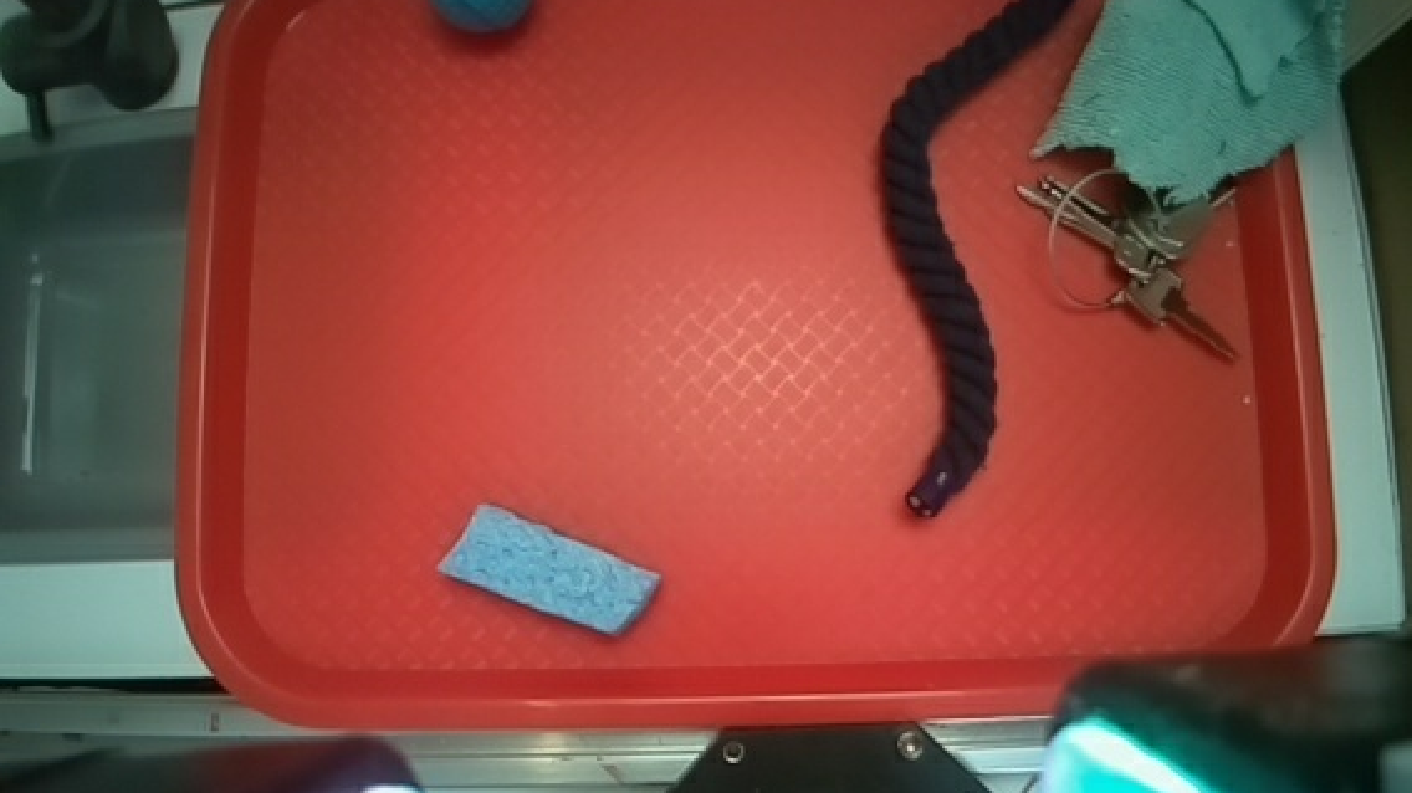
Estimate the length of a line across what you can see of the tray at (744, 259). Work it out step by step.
Actual span: about 42.0 cm
Opposite edges: (184, 329), (1310, 303)
Span in the image = sqrt((1310 - 184)^2 + (329 - 303)^2) = 1126 px
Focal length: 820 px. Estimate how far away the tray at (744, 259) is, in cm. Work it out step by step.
Depth = focal length * actual span / span in the image = 820 * 42.0 / 1126 = 30.6 cm
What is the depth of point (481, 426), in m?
0.30
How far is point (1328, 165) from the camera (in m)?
0.32
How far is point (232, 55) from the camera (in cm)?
29.7
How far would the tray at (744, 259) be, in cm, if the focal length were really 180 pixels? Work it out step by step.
Depth = focal length * actual span / span in the image = 180 * 42.0 / 1126 = 6.7 cm
